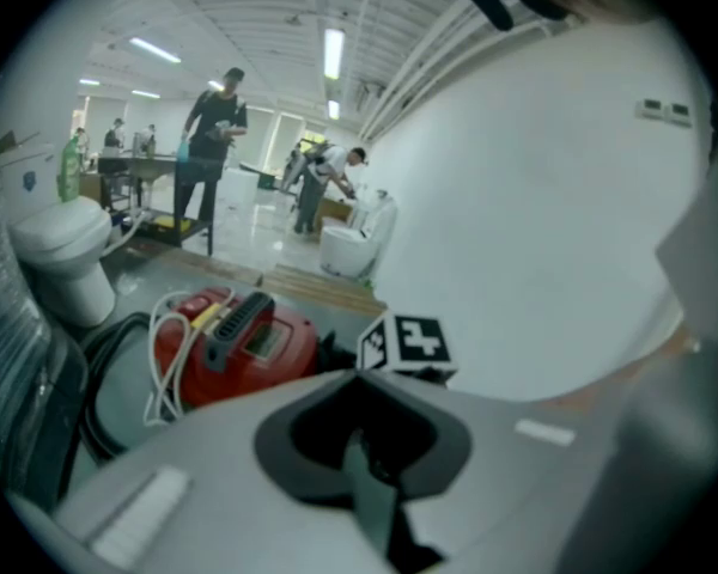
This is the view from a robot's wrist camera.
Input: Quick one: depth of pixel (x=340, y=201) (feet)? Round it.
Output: about 9 ft
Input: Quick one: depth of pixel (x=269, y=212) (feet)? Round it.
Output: about 10 ft
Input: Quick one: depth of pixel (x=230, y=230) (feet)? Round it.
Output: about 6 ft
